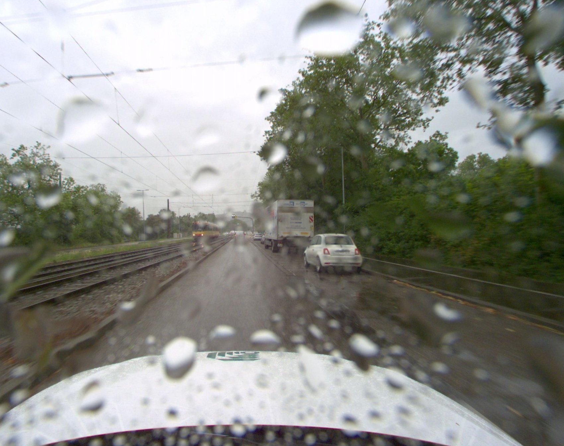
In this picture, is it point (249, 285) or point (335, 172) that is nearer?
point (249, 285)

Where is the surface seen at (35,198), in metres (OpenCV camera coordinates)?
(-33.93, -3.37, 39.27)

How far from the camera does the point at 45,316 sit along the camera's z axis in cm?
493

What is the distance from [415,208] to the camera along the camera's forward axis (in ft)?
54.8

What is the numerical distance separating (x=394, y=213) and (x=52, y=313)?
1722 cm

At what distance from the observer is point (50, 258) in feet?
50.4

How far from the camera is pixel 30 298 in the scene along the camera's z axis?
6771mm

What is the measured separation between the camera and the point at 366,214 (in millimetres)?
22493

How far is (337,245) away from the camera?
41.7 ft

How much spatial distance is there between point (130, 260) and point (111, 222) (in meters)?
63.0

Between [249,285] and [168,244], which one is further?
[168,244]

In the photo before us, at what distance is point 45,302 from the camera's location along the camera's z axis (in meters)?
5.81

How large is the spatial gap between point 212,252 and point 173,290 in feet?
49.7

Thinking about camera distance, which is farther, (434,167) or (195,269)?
(434,167)

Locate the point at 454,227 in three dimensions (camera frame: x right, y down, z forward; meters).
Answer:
(6.82, 0.19, 14.47)

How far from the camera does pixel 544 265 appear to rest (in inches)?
384

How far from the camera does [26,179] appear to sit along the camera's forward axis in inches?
1368

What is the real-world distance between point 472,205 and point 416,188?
30.7 ft

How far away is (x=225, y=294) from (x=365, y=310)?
5732mm

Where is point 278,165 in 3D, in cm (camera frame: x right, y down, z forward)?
(-80, -762, 4398)

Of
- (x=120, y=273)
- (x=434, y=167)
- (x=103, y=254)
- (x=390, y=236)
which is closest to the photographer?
(x=120, y=273)

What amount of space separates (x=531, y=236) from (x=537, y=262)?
2.77 feet

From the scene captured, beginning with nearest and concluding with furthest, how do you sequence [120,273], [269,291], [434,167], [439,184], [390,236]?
[269,291] < [120,273] < [390,236] < [439,184] < [434,167]
